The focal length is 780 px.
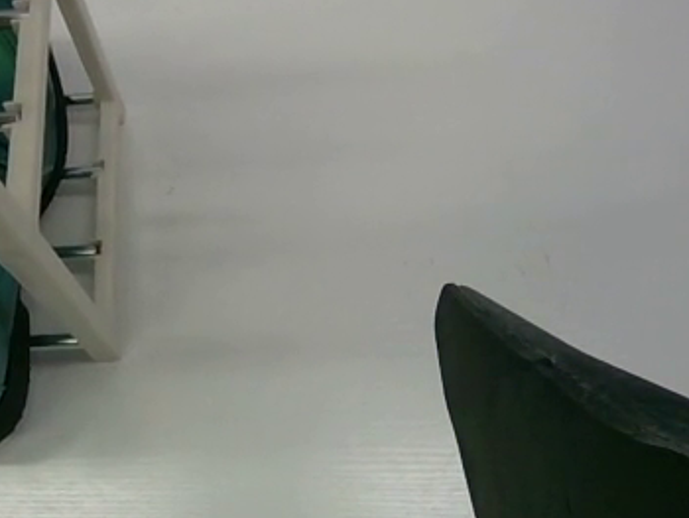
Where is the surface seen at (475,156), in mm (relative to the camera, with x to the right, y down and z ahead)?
(88, -71, 546)

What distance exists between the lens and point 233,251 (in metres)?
0.511

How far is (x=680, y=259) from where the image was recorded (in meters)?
0.529

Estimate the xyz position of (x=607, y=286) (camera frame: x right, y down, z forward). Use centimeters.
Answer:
(16.4, 1.7, 51.9)

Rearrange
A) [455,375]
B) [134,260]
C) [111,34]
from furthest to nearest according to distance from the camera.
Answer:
[111,34] → [134,260] → [455,375]

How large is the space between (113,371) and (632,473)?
1.425ft

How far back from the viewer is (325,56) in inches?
22.35

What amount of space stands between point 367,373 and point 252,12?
28.3cm

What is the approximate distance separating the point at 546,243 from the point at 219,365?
0.225 m

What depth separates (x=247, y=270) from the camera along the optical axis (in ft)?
1.662

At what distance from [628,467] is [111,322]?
0.417 meters

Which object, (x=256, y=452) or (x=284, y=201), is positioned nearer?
(x=256, y=452)

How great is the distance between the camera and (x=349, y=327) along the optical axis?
1.633 ft

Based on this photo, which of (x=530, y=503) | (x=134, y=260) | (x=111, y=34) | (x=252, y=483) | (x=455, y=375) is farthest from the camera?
(x=111, y=34)

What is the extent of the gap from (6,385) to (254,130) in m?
0.242

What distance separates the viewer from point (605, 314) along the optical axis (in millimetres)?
512

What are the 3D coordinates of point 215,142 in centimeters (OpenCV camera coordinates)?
(-9.1, -8.2, 53.8)

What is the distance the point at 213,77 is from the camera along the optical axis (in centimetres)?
55.6

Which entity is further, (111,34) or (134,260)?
(111,34)

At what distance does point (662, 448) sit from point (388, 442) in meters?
0.406

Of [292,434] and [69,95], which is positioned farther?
[69,95]

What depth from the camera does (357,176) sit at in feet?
1.758

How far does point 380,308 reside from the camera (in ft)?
1.654
